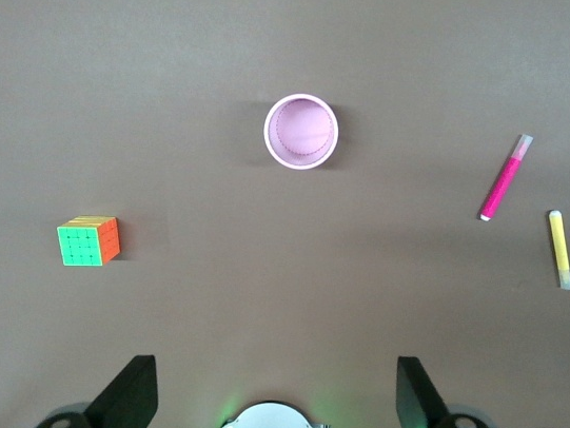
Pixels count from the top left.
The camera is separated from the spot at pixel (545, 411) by 0.686 m.
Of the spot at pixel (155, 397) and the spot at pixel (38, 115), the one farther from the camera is the spot at pixel (38, 115).
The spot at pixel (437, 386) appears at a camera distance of 0.688 m.
